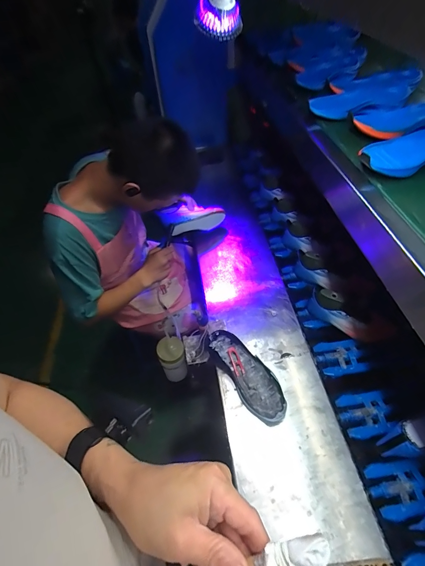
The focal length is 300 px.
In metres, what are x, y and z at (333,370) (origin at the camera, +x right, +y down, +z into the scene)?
(0.308, 0.222, 0.765)

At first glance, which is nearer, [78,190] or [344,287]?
[78,190]

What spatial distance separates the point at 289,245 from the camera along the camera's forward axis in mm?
1021

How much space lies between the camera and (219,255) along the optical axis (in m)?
0.988

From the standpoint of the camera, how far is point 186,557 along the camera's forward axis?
0.750 feet

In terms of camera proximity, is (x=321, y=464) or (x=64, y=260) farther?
(x=64, y=260)

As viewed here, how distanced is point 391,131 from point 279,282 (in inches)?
17.91

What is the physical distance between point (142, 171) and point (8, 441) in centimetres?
62.0

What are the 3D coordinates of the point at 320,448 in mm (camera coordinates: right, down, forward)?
(223, 343, 623)

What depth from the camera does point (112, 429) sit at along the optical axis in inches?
12.54

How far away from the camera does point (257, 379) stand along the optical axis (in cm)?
70.7

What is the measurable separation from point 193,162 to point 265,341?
1.581 ft

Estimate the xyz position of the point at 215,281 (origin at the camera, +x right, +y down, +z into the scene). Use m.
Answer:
(0.010, -0.005, 0.931)

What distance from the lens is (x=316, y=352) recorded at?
2.626ft

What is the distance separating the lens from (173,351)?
82.1cm

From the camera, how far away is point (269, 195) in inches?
46.26

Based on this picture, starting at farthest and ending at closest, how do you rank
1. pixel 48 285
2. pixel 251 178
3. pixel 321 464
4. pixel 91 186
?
1. pixel 48 285
2. pixel 251 178
3. pixel 91 186
4. pixel 321 464

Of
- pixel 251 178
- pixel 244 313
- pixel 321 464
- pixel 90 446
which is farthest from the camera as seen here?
pixel 251 178

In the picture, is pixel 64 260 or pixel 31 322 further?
pixel 31 322

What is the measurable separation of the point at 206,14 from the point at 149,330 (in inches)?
35.12

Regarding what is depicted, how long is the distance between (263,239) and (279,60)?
57.6cm

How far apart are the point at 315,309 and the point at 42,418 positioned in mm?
687

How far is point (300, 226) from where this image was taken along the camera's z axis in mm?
997
